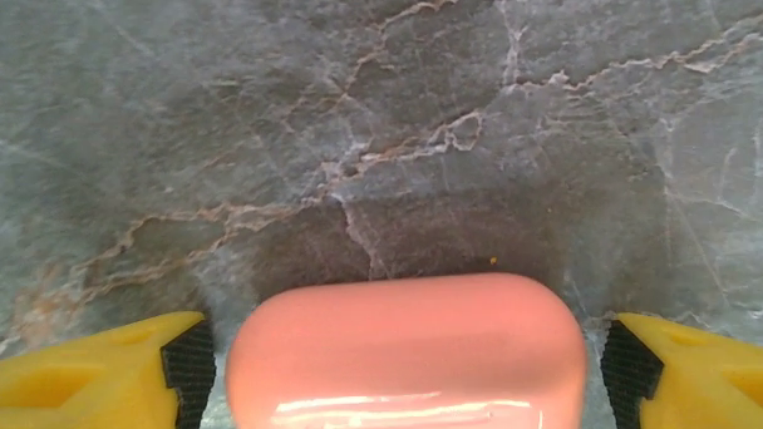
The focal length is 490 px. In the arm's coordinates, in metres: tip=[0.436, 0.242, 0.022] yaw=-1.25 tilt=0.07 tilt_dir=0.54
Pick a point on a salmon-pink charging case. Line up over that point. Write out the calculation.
Salmon-pink charging case: at (442, 365)
Going straight down, the gripper lands at: (408, 335)
Error right in the picture ≈ 0.006 m
Error up in the picture ≈ 0.011 m, after correcting for the viewing angle (in raw pixels, the point is below the landing spot)
Picture right, in the arm's axes = (cos(yaw), sin(yaw)) = (cos(-1.25), sin(-1.25)) = (0.315, -0.949)
Picture up, in the arm's axes = (-sin(yaw), cos(yaw)) = (0.949, 0.315)
Move = error right * picture right + error up * picture up = 0.006 * (0.315, -0.949) + 0.011 * (0.949, 0.315) = (0.012, -0.002) m
New position = tip + move = (0.436, 0.242) + (0.012, -0.002) = (0.448, 0.240) m
Distance to move = sqrt(0.012^2 + (-0.002)^2) = 0.012 m
Lined up to begin with (within 0.02 m)? 0.012 < 0.02, so yes
